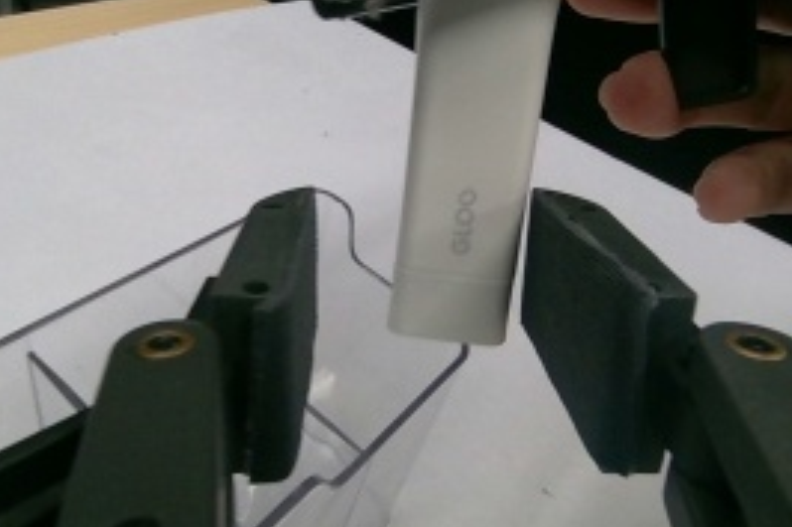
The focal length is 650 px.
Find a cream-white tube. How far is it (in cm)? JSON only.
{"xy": [486, 13], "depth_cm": 10.1}
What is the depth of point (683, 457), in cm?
7.5
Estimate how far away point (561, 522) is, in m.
0.23
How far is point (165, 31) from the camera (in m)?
0.45
